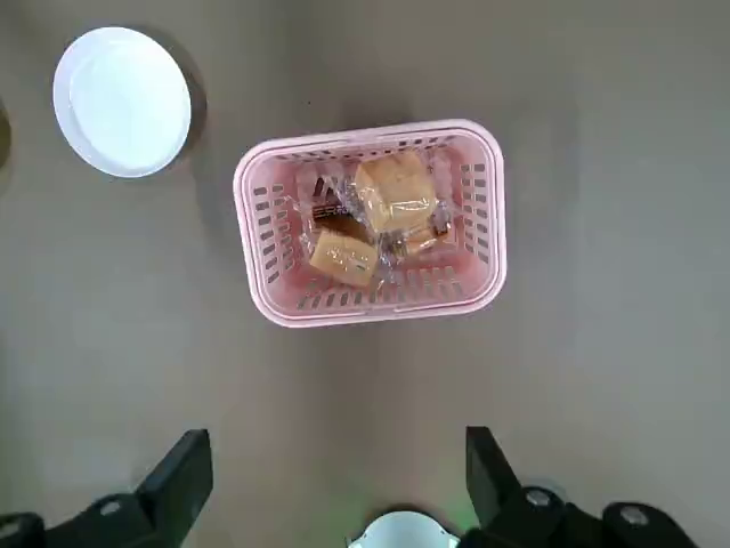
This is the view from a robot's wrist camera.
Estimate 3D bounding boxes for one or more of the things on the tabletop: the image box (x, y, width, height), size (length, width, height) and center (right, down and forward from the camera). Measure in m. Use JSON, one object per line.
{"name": "pink plastic basket", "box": [234, 120, 272, 208], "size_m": [0.275, 0.197, 0.158], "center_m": [0.010, -0.063, 0.529]}

